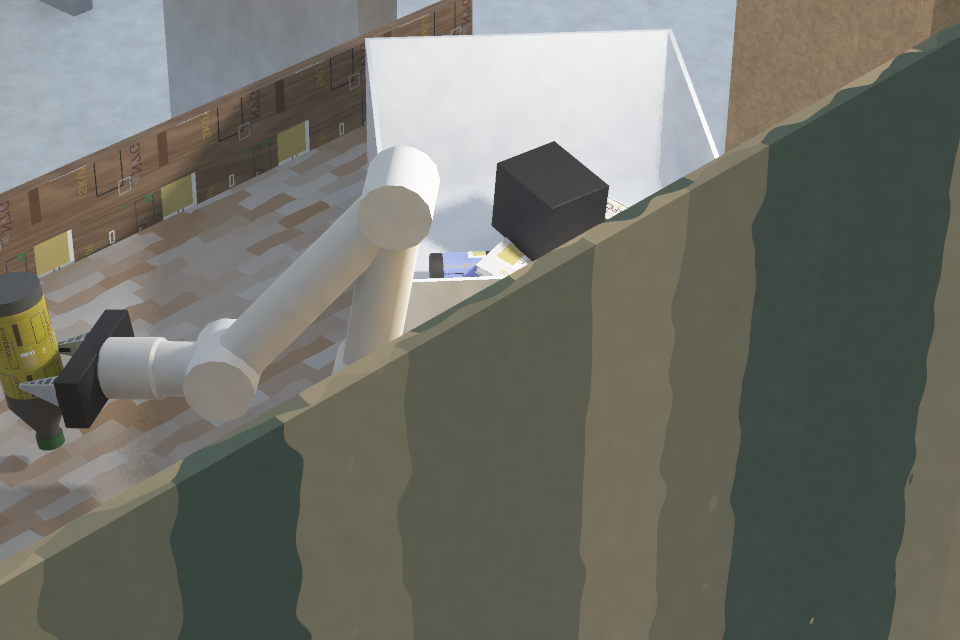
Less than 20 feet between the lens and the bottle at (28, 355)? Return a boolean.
true
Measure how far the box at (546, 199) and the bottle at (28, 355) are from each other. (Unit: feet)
2.2 feet
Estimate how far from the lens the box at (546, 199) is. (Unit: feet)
8.8 feet
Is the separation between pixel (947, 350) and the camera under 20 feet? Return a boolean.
true
